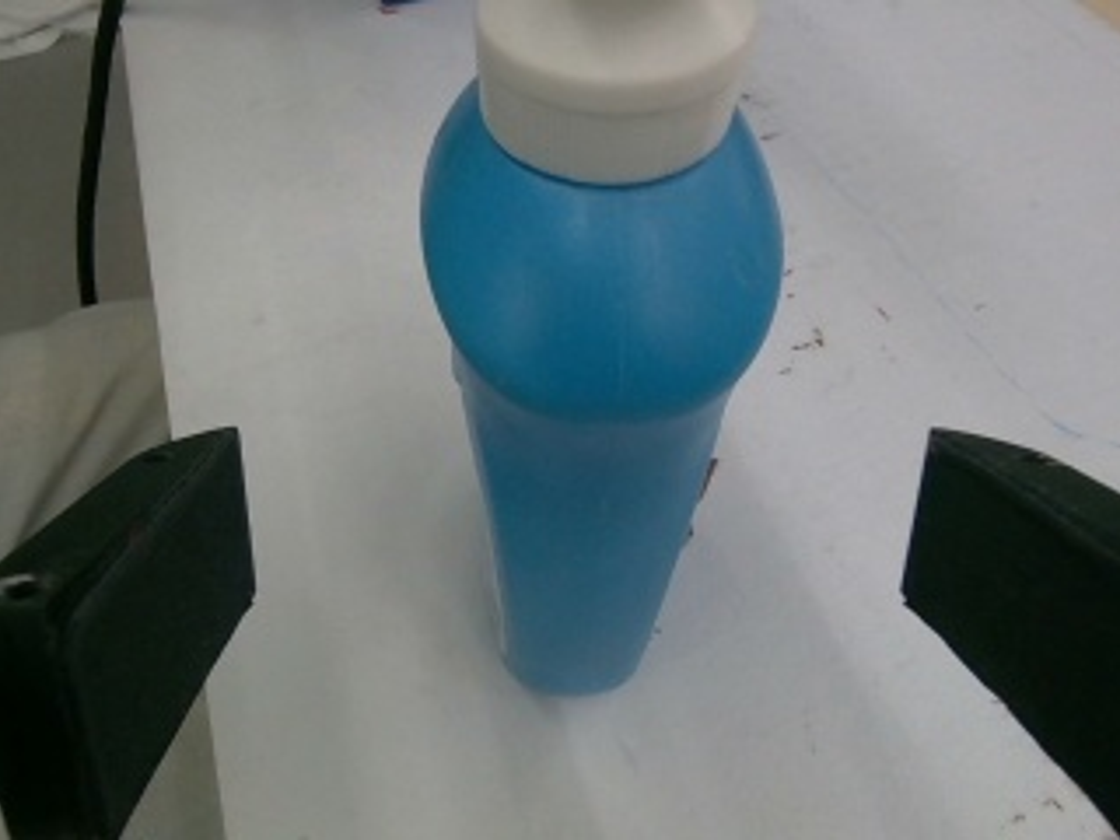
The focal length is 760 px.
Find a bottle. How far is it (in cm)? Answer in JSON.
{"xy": [603, 218], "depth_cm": 9.3}
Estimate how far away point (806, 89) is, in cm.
38.1
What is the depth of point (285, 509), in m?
0.266
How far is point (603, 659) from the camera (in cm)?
19.1
